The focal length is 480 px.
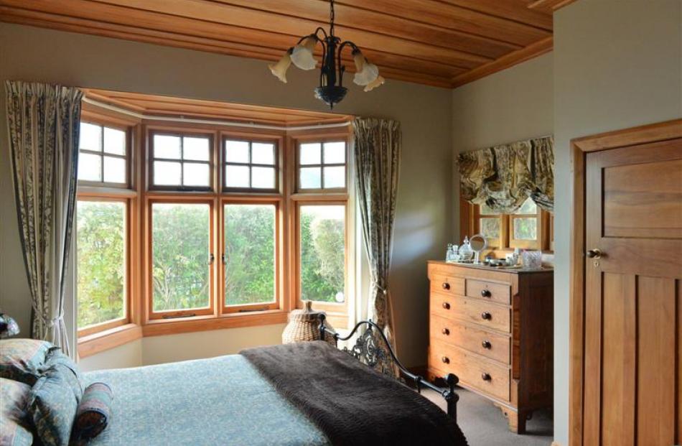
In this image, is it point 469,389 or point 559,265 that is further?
point 469,389

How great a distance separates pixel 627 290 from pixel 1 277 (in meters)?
3.70

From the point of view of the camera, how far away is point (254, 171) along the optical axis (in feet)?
14.5

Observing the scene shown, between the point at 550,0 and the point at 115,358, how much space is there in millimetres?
3939

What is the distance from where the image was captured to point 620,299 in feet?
8.33

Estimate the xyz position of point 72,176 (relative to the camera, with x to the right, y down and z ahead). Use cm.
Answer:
(-178, -31, 315)

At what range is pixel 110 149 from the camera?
149 inches

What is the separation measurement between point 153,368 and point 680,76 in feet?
10.2

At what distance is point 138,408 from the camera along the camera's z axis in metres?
2.09

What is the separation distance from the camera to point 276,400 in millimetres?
2178

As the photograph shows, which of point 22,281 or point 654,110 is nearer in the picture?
point 654,110

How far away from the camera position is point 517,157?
378 cm

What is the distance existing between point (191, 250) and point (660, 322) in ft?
11.4

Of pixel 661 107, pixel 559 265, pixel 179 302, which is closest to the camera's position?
pixel 661 107

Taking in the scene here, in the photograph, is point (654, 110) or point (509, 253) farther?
point (509, 253)

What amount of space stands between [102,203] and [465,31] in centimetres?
302

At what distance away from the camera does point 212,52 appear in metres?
3.59

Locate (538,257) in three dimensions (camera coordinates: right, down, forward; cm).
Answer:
(146, 25, 352)

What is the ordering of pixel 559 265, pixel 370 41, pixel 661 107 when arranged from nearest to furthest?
pixel 661 107
pixel 559 265
pixel 370 41

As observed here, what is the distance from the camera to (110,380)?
8.17 feet

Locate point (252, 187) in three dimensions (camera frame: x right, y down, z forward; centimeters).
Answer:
(-82, -33, 441)

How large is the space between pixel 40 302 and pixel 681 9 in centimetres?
393

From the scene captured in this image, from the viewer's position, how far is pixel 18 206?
3020 mm
